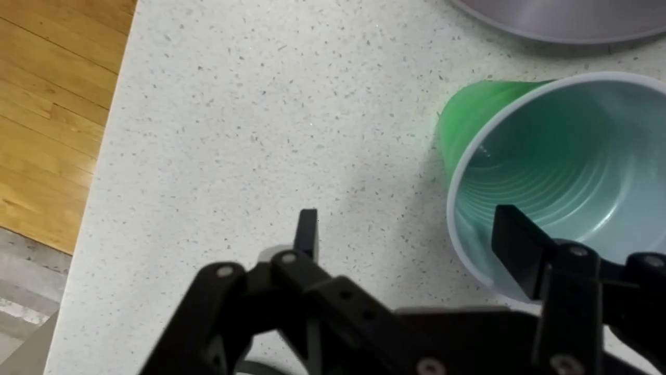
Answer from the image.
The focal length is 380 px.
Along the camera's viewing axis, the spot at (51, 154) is 1208 mm out.
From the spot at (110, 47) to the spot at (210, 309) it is 1219 mm.
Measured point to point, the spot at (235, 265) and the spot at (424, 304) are 217 mm apart.
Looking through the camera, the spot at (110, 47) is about 1069 mm away.
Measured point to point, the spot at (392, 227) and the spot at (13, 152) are 1427 mm apart.
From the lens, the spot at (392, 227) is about 273 mm away.
